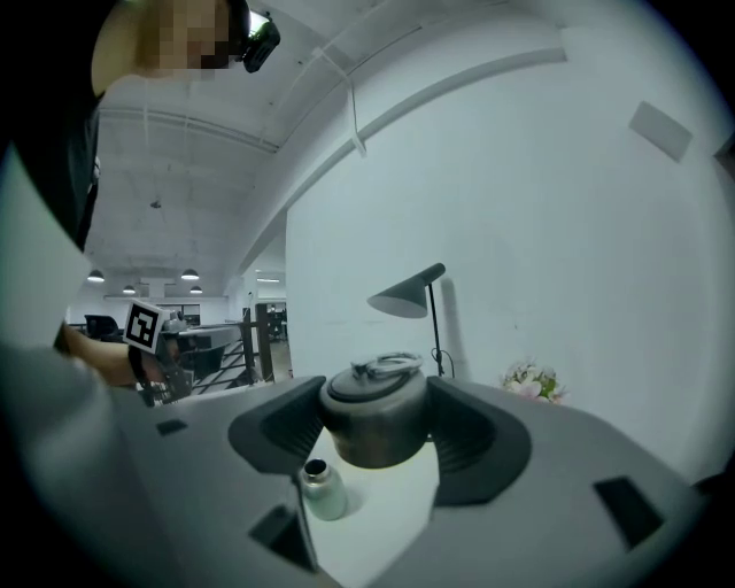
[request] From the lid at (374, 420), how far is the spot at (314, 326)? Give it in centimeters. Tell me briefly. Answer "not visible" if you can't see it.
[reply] About 115.9 cm apart.
